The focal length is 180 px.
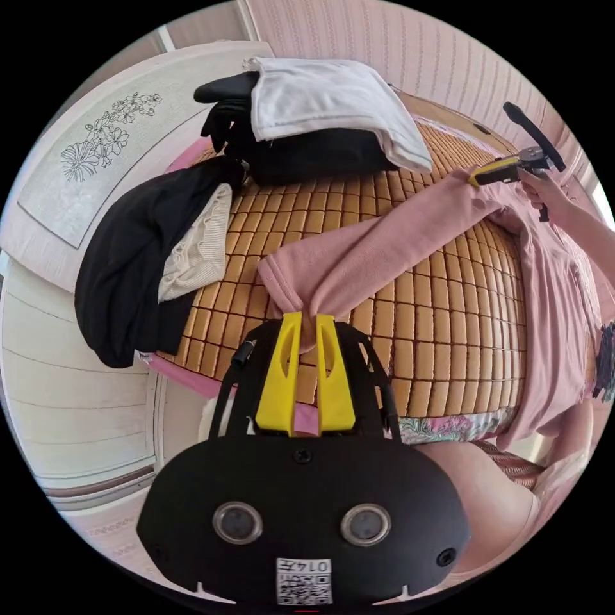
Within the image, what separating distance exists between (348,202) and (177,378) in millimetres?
347

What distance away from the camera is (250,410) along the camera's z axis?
0.06 meters

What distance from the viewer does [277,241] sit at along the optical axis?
22.5 centimetres

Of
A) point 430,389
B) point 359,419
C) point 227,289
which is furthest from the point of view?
point 227,289

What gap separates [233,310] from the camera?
208 millimetres

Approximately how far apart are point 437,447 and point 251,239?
0.38 m

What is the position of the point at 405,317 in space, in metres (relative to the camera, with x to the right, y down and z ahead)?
(0.105, 0.003, 0.184)

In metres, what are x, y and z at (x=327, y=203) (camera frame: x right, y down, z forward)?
(0.024, -0.161, 0.234)

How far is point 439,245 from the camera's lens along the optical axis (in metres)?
0.19

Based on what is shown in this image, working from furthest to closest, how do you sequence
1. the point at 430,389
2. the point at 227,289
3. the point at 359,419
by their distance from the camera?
the point at 227,289, the point at 430,389, the point at 359,419

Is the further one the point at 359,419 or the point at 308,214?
the point at 308,214

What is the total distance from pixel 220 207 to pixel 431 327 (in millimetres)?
316

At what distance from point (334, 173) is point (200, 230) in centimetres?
20.5

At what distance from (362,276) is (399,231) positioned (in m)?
0.08

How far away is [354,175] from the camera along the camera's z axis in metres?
0.25

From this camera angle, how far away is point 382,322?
0.19 metres

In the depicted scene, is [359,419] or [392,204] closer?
[359,419]

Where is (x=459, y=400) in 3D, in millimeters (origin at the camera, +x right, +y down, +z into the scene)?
(173, 100, 152)

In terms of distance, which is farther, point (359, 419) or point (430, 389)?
point (430, 389)

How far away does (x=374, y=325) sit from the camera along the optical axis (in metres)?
0.19

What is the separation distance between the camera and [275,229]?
232mm

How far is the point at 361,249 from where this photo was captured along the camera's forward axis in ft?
0.64

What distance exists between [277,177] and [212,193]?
10.0cm
